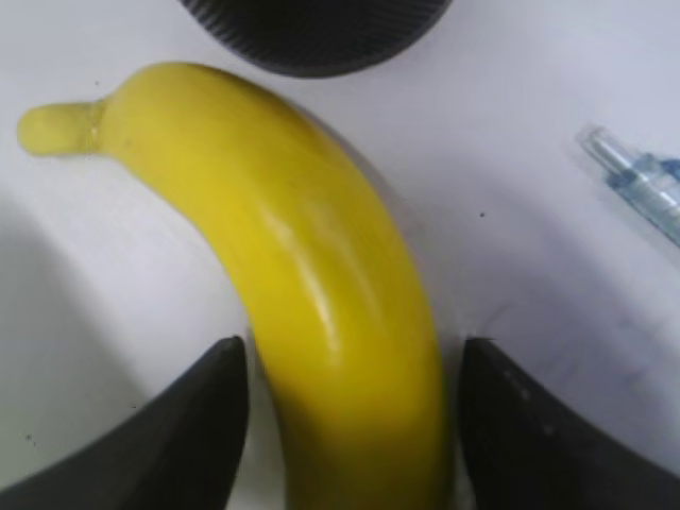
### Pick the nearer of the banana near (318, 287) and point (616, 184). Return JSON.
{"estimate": "banana near (318, 287)"}

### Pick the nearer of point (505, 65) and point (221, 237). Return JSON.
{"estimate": "point (221, 237)"}

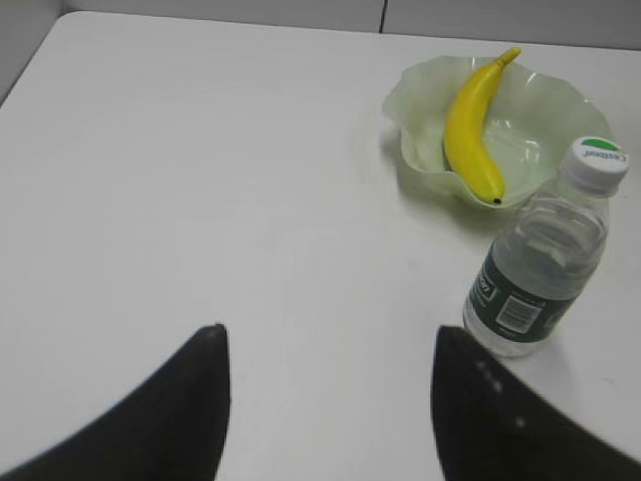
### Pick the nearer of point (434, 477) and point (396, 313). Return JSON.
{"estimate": "point (434, 477)"}

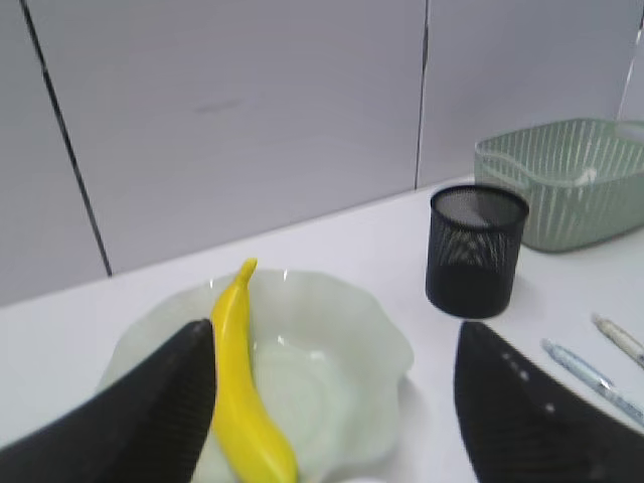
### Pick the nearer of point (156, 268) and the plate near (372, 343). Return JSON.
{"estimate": "plate near (372, 343)"}

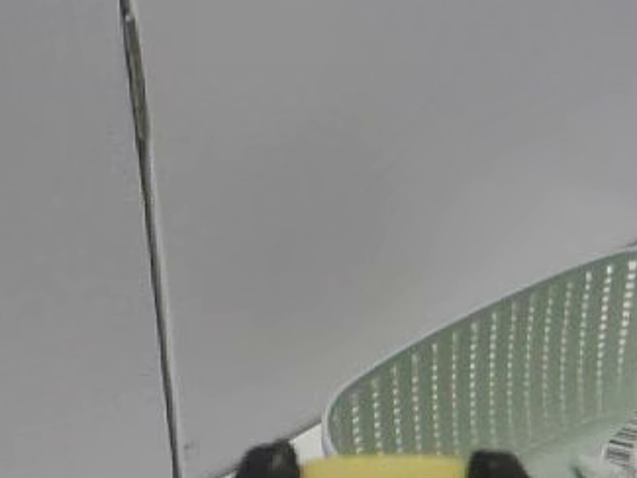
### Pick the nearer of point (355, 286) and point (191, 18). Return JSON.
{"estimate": "point (191, 18)"}

